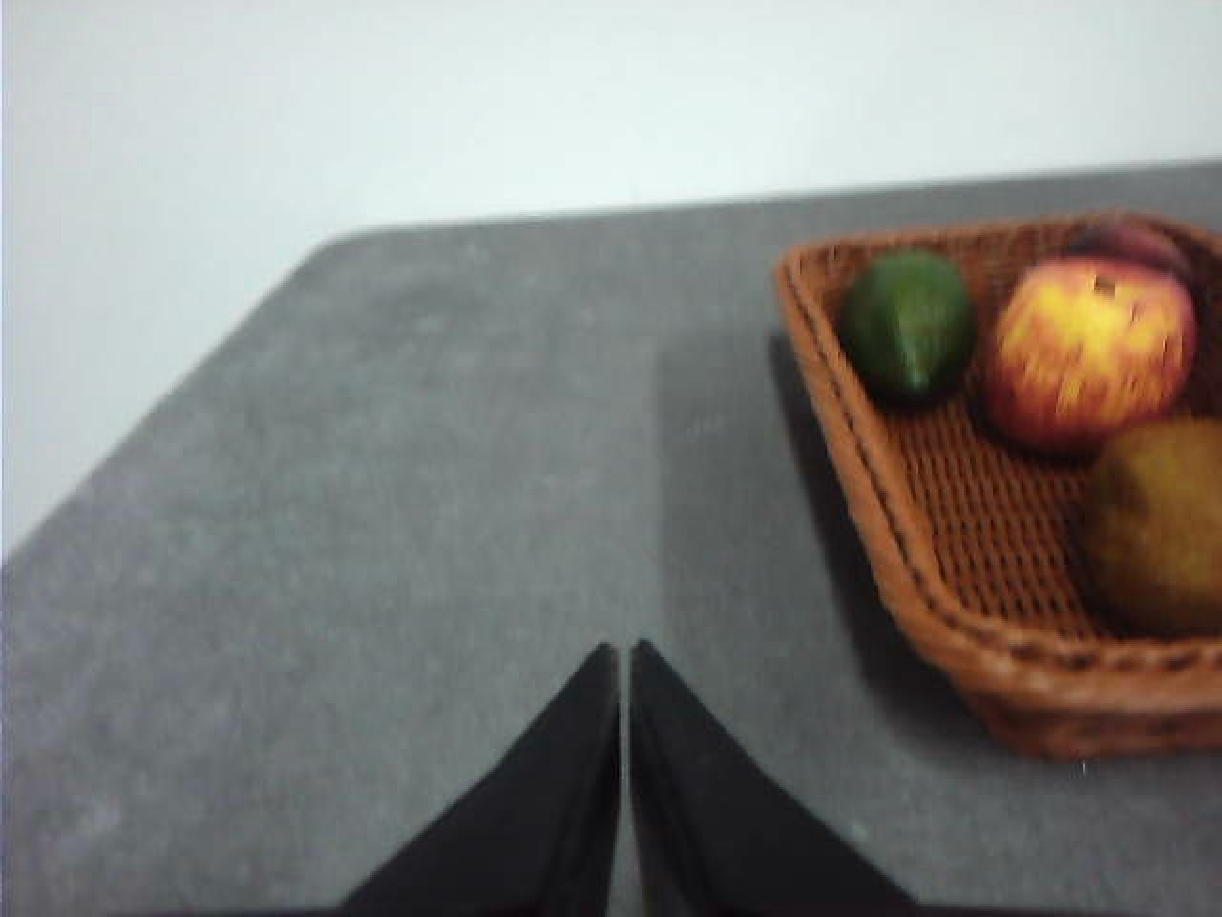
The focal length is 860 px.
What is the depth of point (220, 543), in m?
0.358
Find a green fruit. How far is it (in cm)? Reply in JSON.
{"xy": [911, 325], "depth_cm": 35.1}
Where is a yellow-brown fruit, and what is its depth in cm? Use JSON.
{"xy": [1156, 526], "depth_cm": 23.3}
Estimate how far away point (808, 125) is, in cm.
67.0
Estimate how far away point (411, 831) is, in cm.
23.7
